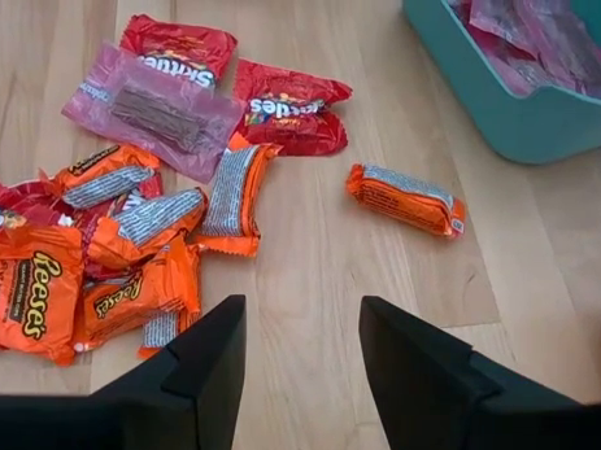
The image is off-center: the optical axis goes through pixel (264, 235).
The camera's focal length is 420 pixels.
Express the red pack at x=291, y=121's location in a fingertip-centered frame whose axes match the camera (x right, y up, z backward). Units: cm. 0.6, 9.4, -16.5
